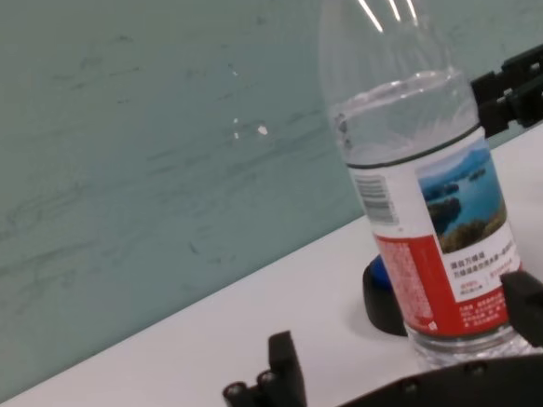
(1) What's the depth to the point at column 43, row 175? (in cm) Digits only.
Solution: 46.4
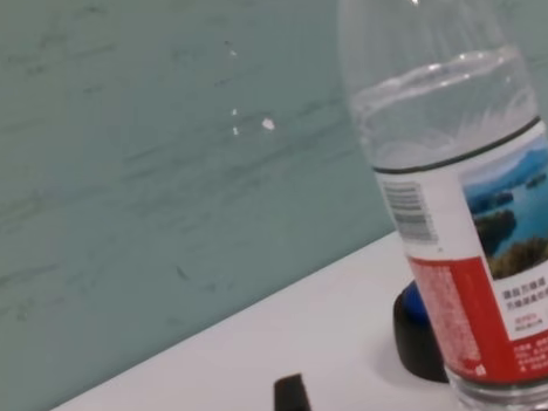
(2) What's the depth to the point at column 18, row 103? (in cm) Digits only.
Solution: 46.8
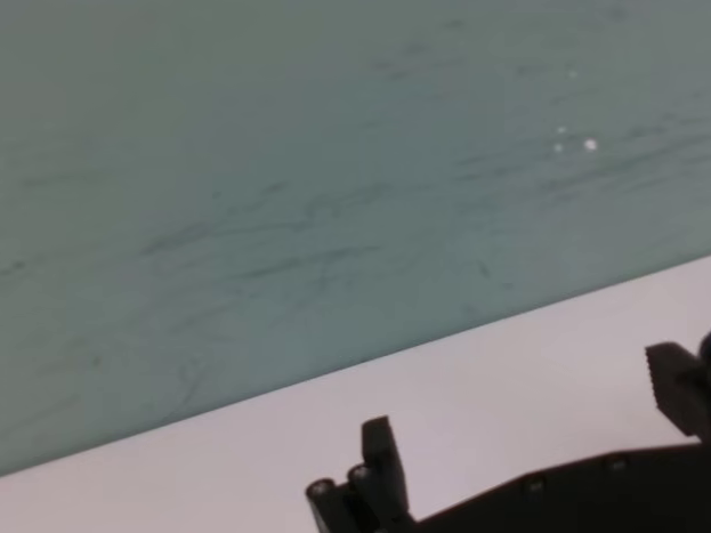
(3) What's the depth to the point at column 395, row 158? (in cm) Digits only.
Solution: 53.3
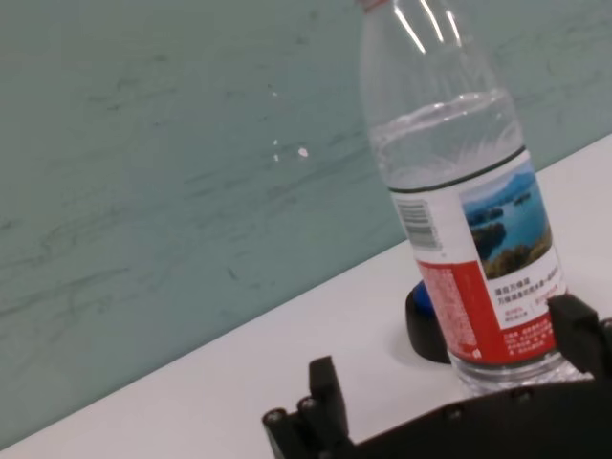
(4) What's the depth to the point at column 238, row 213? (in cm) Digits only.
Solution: 51.5
